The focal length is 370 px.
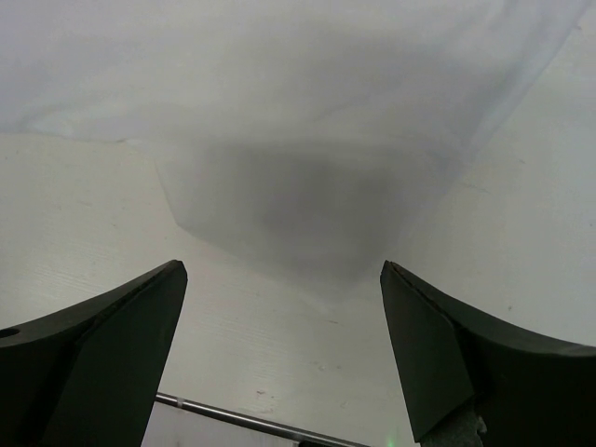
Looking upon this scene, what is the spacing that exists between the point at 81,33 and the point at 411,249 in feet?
0.744

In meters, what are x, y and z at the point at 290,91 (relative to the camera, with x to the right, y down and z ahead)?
(-0.004, -0.073, 0.194)

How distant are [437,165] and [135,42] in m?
0.177

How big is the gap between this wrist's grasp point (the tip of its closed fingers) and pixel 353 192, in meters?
0.089

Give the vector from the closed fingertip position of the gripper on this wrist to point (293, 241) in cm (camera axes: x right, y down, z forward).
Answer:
(0.3, -0.8, 9.6)

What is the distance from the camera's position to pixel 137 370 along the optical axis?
0.106 metres

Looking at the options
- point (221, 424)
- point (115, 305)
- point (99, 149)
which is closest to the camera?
point (115, 305)

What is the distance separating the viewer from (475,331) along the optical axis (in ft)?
0.259

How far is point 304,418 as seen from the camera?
354mm

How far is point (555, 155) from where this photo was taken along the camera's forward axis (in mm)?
192

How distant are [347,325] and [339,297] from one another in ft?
0.095

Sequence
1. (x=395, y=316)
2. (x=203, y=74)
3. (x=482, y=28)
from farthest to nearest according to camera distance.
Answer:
(x=203, y=74), (x=482, y=28), (x=395, y=316)

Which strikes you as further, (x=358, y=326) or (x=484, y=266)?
(x=358, y=326)

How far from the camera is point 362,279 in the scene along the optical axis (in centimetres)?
25.4

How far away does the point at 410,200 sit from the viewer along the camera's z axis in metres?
0.218

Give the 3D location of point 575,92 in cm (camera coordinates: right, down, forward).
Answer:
(13.5, -6.6, 17.5)

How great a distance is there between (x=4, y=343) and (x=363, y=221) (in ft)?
0.627

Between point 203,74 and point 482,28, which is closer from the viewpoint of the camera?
point 482,28

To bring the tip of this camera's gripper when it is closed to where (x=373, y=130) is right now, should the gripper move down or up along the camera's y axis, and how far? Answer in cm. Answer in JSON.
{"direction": "up", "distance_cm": 7.0}

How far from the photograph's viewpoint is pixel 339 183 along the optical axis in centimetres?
21.8

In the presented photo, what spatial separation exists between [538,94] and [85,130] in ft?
0.835

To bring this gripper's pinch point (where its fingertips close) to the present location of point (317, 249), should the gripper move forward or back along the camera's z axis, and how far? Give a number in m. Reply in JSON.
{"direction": "forward", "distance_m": 0.096}

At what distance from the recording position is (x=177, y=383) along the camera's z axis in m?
0.354

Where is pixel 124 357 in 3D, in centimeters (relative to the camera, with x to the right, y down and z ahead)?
(-4.7, 3.5, 9.8)

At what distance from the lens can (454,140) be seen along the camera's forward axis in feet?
0.640

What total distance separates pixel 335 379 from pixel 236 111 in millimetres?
236

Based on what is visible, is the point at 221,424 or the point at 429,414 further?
the point at 221,424
